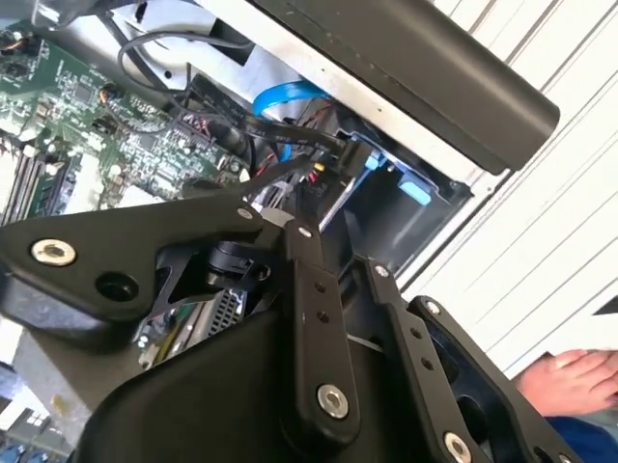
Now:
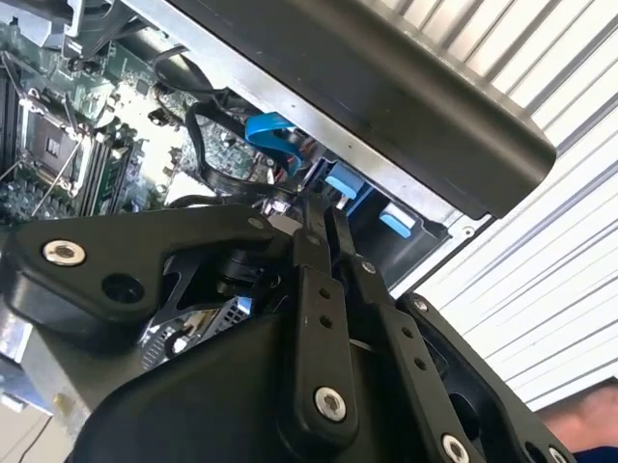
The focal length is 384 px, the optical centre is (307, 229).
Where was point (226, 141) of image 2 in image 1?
[186, 147]
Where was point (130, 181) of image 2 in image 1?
[65, 203]
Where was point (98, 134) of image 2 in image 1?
[27, 147]
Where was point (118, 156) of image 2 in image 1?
[53, 172]
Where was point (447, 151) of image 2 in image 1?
[472, 109]
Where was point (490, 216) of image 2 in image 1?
[508, 170]
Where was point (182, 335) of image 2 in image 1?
hidden
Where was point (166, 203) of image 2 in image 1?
hidden
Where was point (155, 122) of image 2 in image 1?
[102, 130]
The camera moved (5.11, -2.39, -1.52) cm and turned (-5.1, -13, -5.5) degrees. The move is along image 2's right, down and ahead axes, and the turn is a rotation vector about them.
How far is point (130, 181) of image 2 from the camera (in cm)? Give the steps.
In image 1: (65, 203)
Lens distortion: small
With the camera's turn undone = (65, 203) rotated by (5.1, 13, 5.5) degrees = (176, 156)
Disparity in x = 176 - 130 = 46 px
Pixels from centre = 176 - 307 = -131 px
Depth = (focal length * move right - pixels from centre * move ahead) / disparity = (384 * 5.11 - (-131) * (-1.52)) / 46 = (1962.24 - 199.12) / 46 = 1763.12 / 46 = 38.3 cm
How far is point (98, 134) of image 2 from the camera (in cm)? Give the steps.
In image 1: (27, 147)
Lens distortion: small
With the camera's turn undone = (27, 147) rotated by (5.1, 13, 5.5) degrees = (148, 103)
Disparity in x = 148 - 98 = 50 px
Pixels from centre = 148 - 307 = -159 px
Depth = (focal length * move right - pixels from centre * move ahead) / disparity = (384 * 5.11 - (-159) * (-1.52)) / 50 = (1962.24 - 241.68) / 50 = 1720.56 / 50 = 34.4 cm
